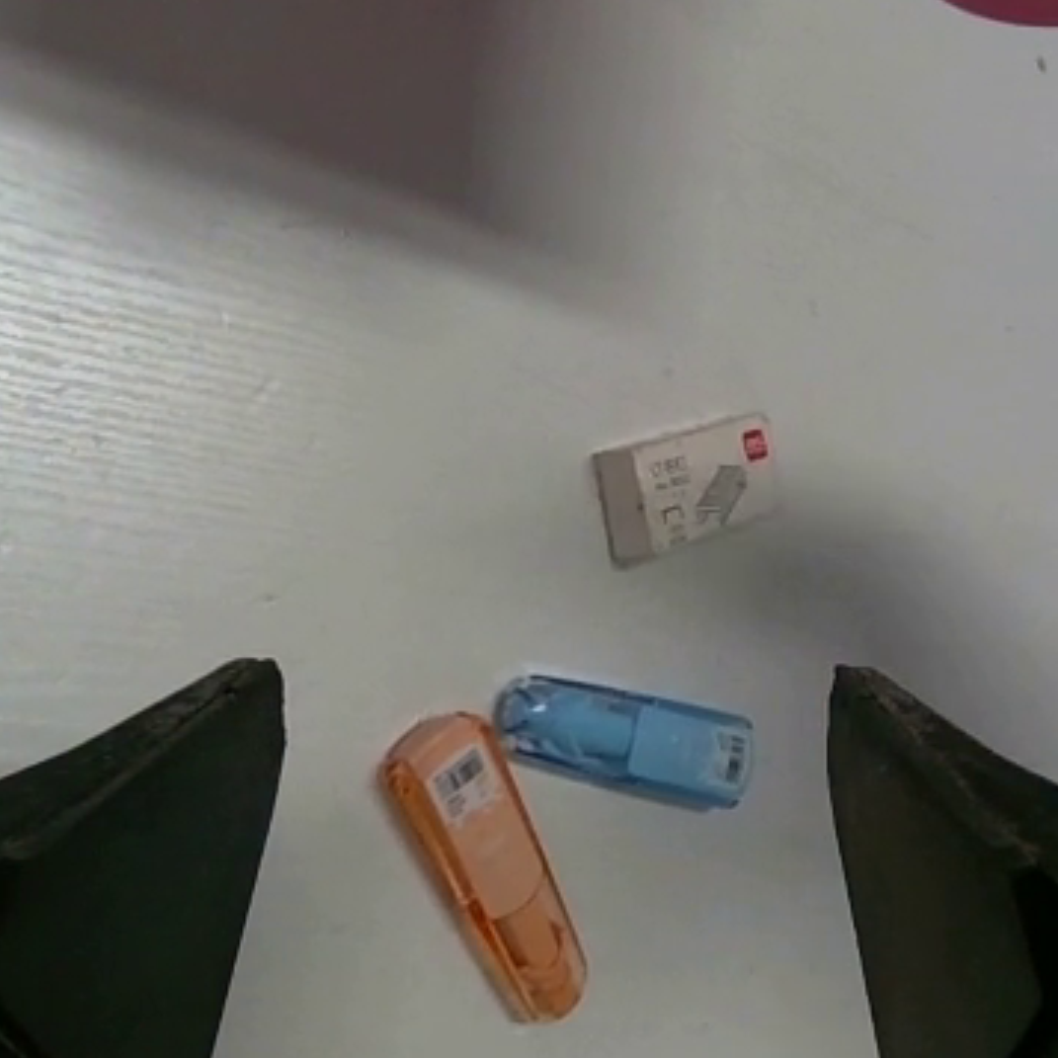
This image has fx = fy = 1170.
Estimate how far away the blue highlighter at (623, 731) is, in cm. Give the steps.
Real size ≈ 2.5 cm
Opposite edges: (611, 786), (633, 694)
Apparent size = √((633 − 611)² + (786 − 694)²) = 95 px
Depth = focal length × real size / apparent size = 1170 × 2.5 / 95 = 30.8 cm
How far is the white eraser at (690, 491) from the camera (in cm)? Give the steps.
Real size ≈ 2.9 cm
Opposite edges: (676, 435), (702, 538)
Apparent size = √((702 − 676)² + (538 − 435)²) = 106 px
Depth = focal length × real size / apparent size = 1170 × 2.9 / 106 = 32.0 cm
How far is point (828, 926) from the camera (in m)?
0.376
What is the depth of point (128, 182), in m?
0.234
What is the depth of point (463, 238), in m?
0.286
